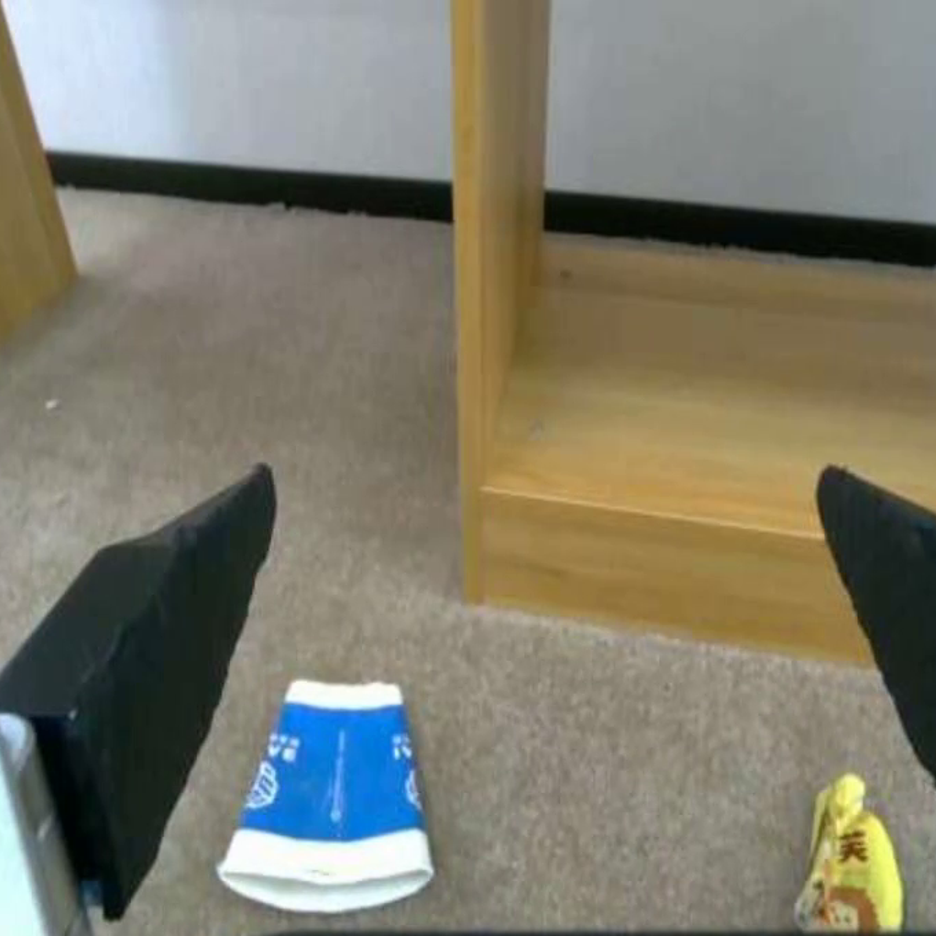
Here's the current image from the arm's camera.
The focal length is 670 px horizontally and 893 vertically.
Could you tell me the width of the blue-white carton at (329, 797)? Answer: To fit around the blue-white carton at (329, 797), the fingers should spread 10.9 cm.
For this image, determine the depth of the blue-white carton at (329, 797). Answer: The blue-white carton at (329, 797) has a depth from the camera of 42.1 cm.
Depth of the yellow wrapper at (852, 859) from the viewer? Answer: From where the picture was taken, the yellow wrapper at (852, 859) is about 39.6 cm away.
